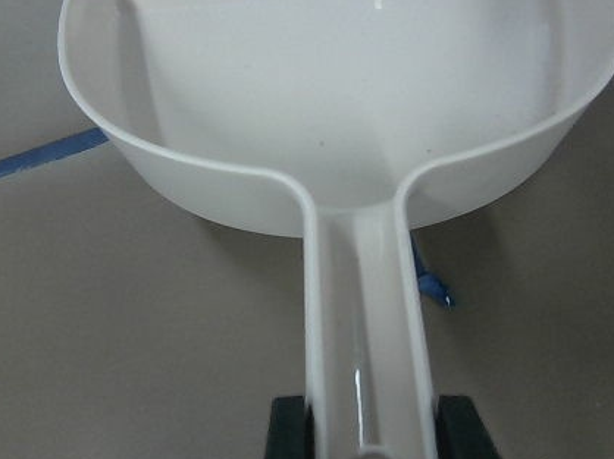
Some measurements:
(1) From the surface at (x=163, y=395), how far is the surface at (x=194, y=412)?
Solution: 1.6cm.
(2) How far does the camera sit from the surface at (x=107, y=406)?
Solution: 29.8cm.
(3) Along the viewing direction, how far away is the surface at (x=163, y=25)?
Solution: 28.1cm.
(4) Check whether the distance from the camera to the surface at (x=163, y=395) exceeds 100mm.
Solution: Yes.
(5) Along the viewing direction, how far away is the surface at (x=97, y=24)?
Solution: 26.9cm.
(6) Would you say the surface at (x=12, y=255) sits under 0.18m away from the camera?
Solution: No.
